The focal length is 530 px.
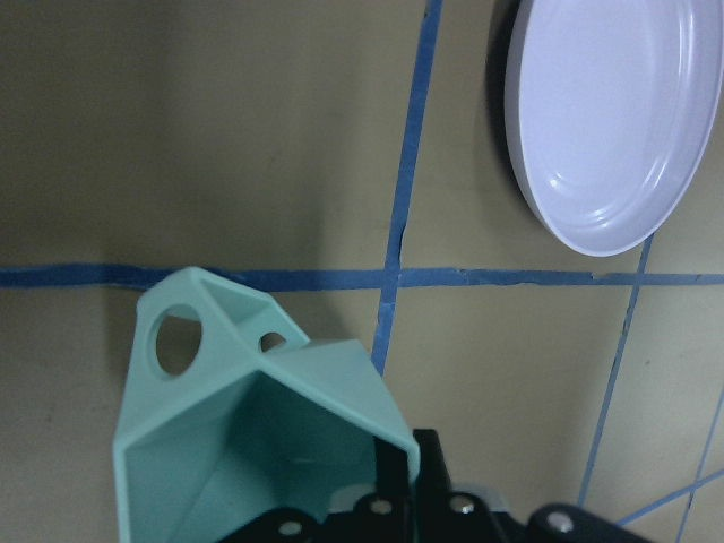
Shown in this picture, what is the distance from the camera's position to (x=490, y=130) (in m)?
0.282

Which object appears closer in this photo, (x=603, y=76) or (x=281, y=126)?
(x=281, y=126)

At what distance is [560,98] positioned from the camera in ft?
0.978

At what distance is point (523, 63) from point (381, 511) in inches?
8.18

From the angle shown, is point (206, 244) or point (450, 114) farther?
point (450, 114)

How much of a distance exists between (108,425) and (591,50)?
0.314 metres

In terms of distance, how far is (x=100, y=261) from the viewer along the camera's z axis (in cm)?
19.5

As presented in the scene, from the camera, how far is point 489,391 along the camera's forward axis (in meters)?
0.346

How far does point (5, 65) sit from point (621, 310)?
408 millimetres

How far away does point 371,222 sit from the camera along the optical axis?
25.8 cm

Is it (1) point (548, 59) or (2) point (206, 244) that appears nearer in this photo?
(2) point (206, 244)

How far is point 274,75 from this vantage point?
0.212 metres

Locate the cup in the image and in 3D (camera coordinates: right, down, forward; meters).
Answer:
[261,442], at (-0.043, 0.067, 0.207)

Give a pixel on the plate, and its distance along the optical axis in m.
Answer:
(611, 112), 0.330 m

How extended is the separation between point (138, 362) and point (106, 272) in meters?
0.041

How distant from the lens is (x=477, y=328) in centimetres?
32.3

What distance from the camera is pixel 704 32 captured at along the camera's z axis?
0.343m

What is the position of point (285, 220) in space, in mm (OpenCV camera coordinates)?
(-38, -23, 232)

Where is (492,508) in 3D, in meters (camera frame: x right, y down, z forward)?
(0.027, 0.052, 0.115)
